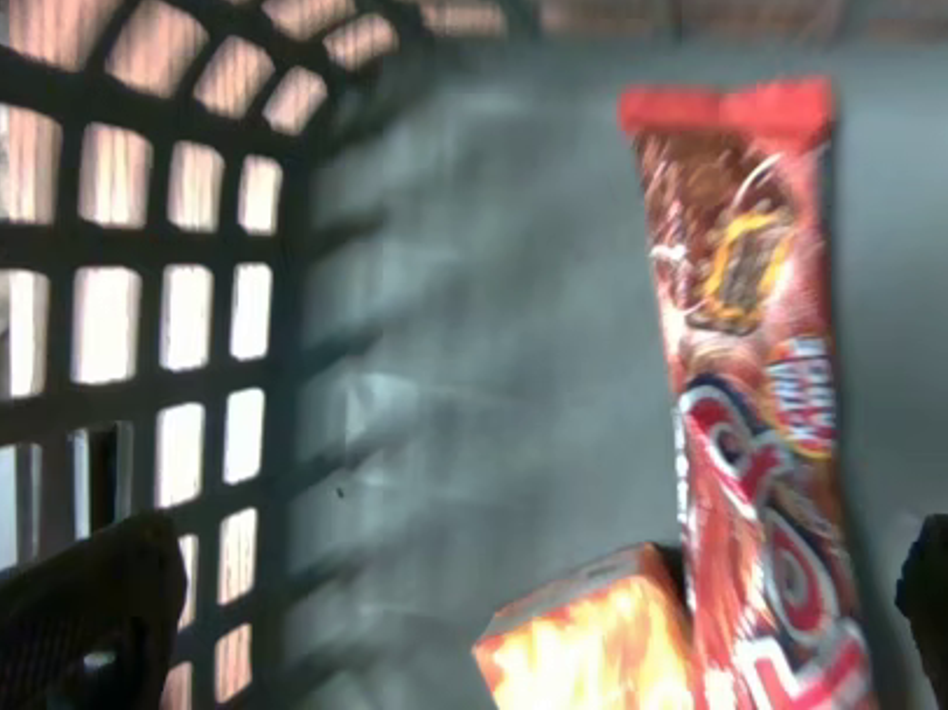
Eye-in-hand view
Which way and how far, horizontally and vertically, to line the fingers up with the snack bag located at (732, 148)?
4.7cm right and 2.3cm up to line up with the snack bag located at (732, 148).

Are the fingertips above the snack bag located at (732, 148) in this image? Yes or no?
No.

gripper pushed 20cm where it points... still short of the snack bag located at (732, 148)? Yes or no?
No

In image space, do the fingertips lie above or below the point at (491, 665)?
The fingertips appear above the point at (491, 665) in the 2D image.

